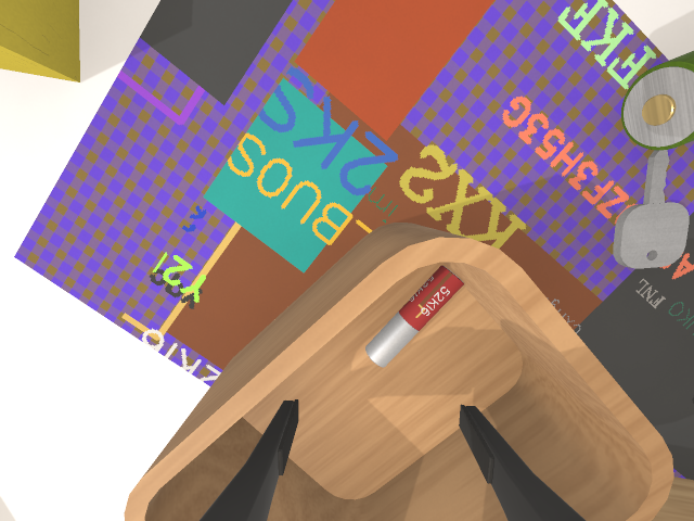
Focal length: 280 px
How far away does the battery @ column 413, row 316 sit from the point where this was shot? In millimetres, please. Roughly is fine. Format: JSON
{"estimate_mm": 101}
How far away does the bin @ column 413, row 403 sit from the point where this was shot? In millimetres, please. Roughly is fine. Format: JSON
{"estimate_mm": 119}
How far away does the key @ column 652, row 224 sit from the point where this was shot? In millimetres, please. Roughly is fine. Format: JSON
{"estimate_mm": 105}
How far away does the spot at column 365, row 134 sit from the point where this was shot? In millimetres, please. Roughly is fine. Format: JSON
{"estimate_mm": 102}
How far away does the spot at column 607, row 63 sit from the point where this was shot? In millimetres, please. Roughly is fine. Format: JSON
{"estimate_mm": 97}
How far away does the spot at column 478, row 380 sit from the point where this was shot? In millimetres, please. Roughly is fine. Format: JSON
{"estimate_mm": 117}
